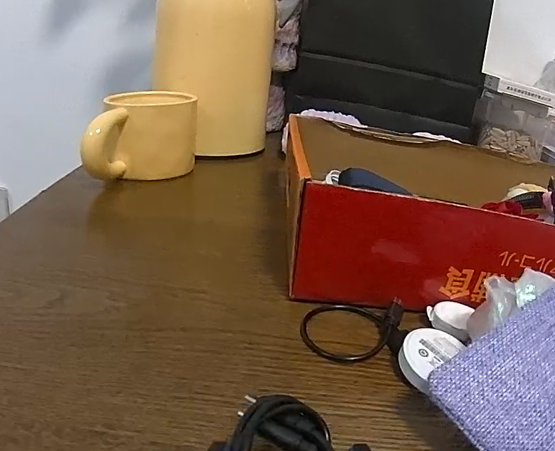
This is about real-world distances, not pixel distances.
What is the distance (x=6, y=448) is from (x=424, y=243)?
0.751 feet

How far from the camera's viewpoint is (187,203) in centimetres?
42.0

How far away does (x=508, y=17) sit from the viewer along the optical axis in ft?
2.33

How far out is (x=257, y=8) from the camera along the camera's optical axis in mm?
523

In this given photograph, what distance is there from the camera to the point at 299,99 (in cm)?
70.0

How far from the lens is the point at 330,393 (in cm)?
21.3

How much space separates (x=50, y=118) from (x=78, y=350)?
75.4 centimetres

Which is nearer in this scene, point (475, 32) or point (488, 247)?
point (488, 247)

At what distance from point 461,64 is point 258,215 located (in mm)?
426

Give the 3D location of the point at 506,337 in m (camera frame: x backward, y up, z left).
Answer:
(-0.185, -0.043, -0.094)

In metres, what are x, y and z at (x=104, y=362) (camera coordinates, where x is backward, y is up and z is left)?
(-0.218, -0.062, 0.083)

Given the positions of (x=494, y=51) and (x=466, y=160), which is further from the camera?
(x=494, y=51)

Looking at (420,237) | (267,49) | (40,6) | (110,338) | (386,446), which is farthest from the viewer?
(40,6)

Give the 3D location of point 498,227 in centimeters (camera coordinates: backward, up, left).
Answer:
(-25.9, 0.3, -12.2)

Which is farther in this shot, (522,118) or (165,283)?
(522,118)

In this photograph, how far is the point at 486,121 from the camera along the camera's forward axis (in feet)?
2.20

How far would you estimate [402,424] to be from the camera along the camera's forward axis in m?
0.20

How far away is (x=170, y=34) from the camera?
51.8cm

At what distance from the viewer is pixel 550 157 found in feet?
2.22

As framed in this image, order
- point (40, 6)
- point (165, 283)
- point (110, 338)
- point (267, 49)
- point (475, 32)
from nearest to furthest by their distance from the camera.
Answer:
1. point (110, 338)
2. point (165, 283)
3. point (267, 49)
4. point (475, 32)
5. point (40, 6)

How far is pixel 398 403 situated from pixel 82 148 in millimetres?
340

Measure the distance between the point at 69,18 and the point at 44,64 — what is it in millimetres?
97

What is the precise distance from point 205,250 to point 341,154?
0.20 metres
